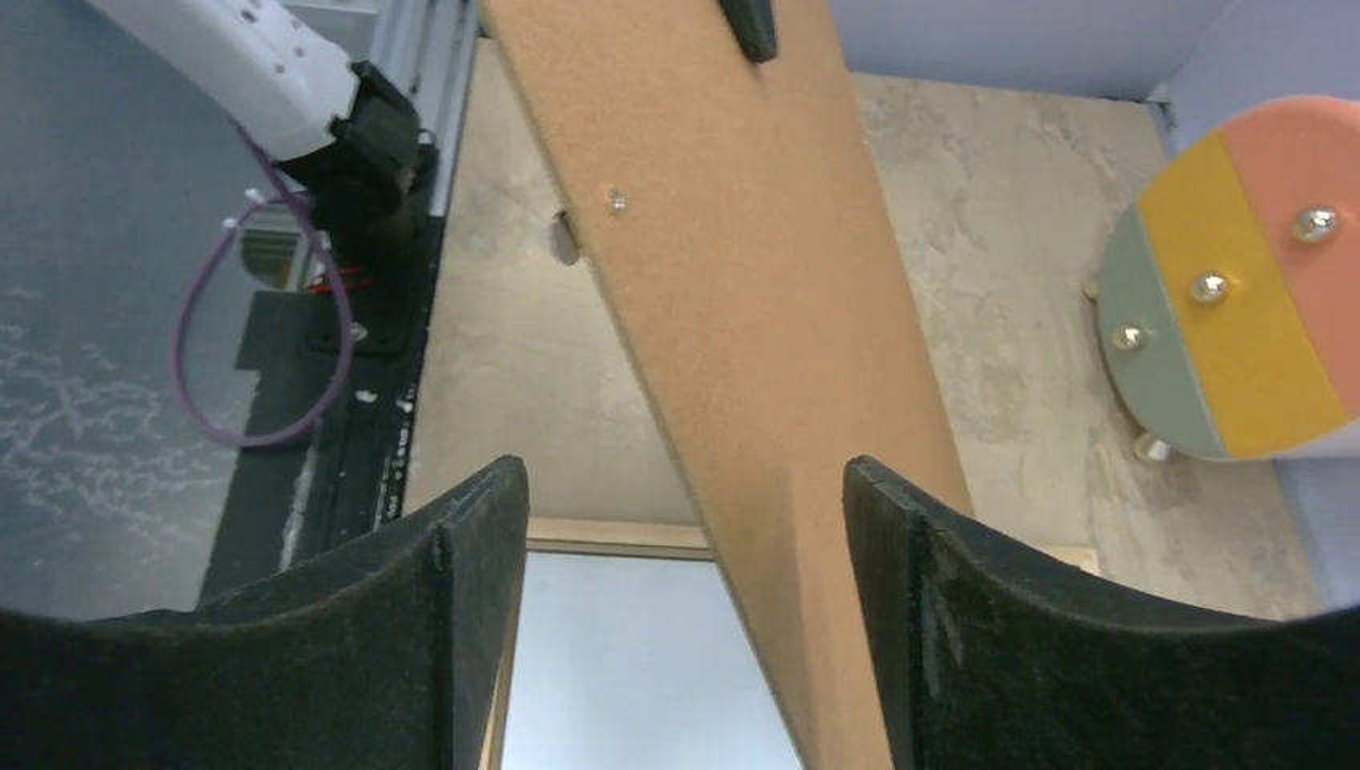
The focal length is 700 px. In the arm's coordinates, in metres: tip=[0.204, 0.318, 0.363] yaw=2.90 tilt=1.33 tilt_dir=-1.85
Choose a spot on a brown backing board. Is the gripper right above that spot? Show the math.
Brown backing board: pixel (743, 255)
Where the gripper would land: (685, 467)
Offset right in the picture ≈ 0.016 m
Offset up in the picture ≈ 0.061 m
Picture right, in the arm's axes = (cos(yaw), sin(yaw)) = (cos(2.90), sin(2.90)) = (-0.971, 0.239)
Picture up, in the arm's axes = (-sin(yaw), cos(yaw)) = (-0.239, -0.971)
Move = offset right × picture right + offset up × picture up = 0.016 × (-0.971, 0.239) + 0.061 × (-0.239, -0.971) = (-0.030, -0.055) m
Target = tip + move = (0.204, 0.318) + (-0.030, -0.055) = (0.174, 0.263) m
Length of the move = √((-0.030)² + (-0.055)²) = 0.063 m
Lined up (within 0.02 m)? 0.063 ≥ 0.02, so no
